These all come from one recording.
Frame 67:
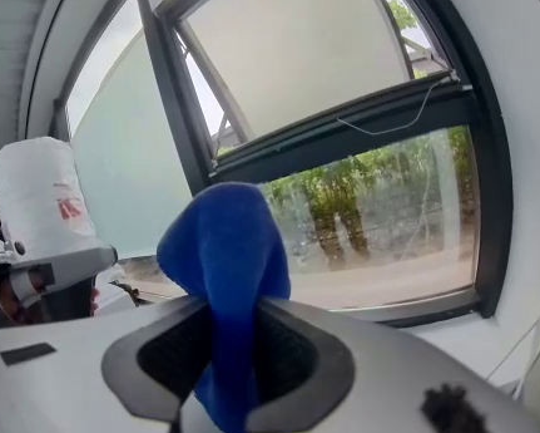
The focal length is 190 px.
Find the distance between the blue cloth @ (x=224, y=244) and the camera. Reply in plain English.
9.4 cm from the camera.

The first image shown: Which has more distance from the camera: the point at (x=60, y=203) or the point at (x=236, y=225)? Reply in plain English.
That would be the point at (x=60, y=203).

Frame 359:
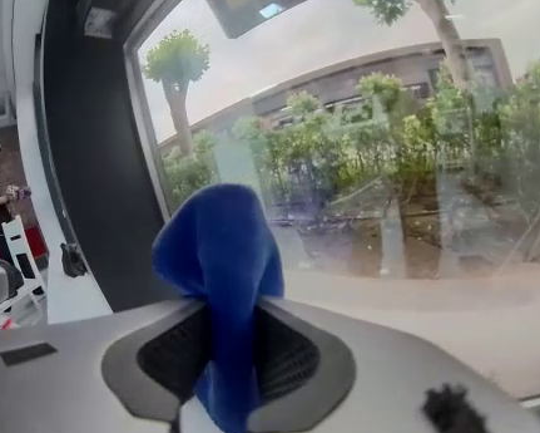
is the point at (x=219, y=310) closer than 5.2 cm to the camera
no

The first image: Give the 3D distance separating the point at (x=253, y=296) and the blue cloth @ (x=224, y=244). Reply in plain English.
That's roughly 2.9 cm.

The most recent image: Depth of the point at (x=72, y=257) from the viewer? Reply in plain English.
Roughly 74.4 cm from the viewpoint.

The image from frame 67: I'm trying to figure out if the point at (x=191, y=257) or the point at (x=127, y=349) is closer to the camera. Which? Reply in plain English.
That would be the point at (x=127, y=349).

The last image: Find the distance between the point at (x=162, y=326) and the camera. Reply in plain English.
That's 6.3 cm.

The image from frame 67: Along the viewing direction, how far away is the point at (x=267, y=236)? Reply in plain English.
10.3 cm from the camera.

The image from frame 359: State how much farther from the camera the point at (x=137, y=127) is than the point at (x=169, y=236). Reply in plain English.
The gap is 10.3 cm.

